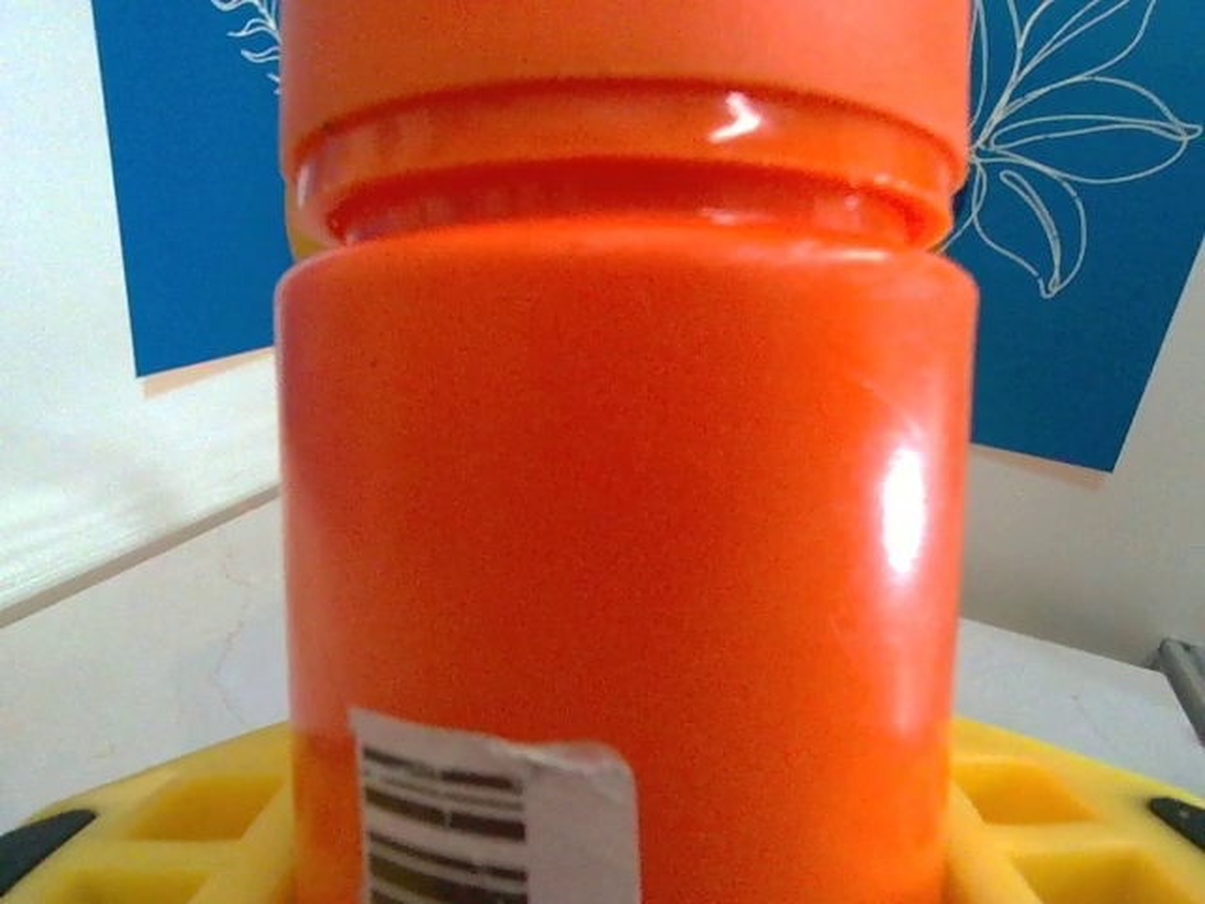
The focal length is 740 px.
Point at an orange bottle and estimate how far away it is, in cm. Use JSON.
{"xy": [626, 356], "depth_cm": 4.6}
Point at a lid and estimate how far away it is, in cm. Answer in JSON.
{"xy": [889, 57], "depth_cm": 4.9}
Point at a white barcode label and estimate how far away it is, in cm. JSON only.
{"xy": [471, 818], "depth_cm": 5.1}
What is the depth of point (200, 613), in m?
0.48
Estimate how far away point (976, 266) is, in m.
0.56
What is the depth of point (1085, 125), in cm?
51.1
